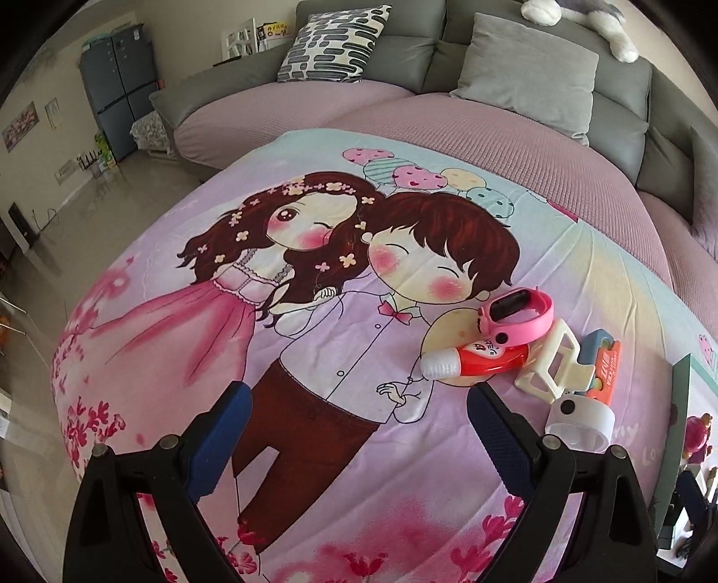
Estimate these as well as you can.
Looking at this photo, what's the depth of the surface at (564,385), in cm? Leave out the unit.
14.1
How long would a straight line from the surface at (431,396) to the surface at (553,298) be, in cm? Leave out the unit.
14.0
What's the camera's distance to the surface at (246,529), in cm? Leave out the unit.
11.7
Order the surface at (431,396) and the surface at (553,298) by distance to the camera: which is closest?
surface at (431,396)
